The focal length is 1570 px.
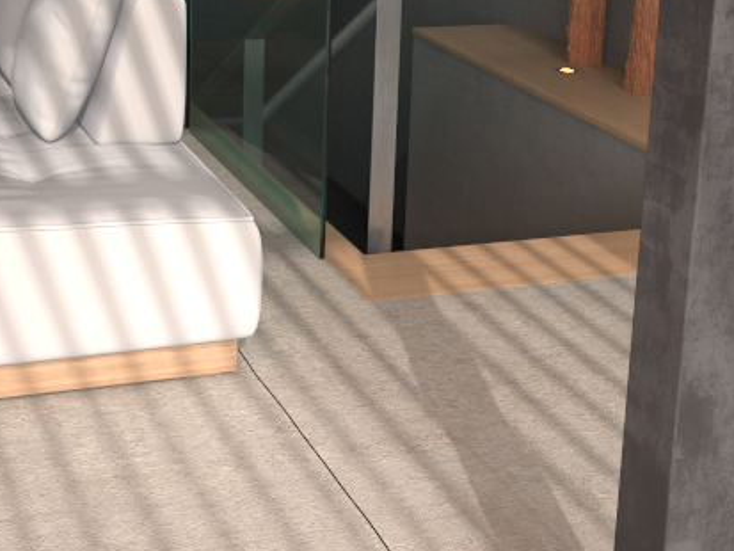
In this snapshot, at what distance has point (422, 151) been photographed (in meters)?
7.26

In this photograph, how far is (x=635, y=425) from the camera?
2.14 metres

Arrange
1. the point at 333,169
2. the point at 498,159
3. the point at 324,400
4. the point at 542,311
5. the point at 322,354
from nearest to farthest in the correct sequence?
1. the point at 324,400
2. the point at 322,354
3. the point at 542,311
4. the point at 498,159
5. the point at 333,169

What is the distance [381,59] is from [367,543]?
1706 mm

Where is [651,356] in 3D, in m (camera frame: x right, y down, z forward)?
(0.37, 0.10, 2.08)

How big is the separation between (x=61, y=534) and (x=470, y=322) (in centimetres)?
132

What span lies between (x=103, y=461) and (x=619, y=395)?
3.69 ft

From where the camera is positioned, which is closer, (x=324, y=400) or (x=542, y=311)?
(x=324, y=400)

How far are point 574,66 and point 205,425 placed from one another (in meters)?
3.72

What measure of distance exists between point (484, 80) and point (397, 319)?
294 centimetres

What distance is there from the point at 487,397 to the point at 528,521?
20.9 inches

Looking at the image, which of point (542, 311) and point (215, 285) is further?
point (542, 311)

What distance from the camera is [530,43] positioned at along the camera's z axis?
6968 millimetres

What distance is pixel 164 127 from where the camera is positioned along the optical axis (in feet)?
12.4

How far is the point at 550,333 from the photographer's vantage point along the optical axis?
3770 mm

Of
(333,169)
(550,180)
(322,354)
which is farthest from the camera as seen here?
(333,169)

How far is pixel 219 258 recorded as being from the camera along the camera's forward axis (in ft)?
10.8

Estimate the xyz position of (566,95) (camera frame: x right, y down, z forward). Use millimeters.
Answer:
(769, -697, 6060)

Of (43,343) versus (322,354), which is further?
(322,354)

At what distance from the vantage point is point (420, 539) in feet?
9.33

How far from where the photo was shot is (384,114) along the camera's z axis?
4.23m

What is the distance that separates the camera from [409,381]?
11.4 ft

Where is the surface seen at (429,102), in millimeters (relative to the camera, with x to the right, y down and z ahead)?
(284, -789, 7131)
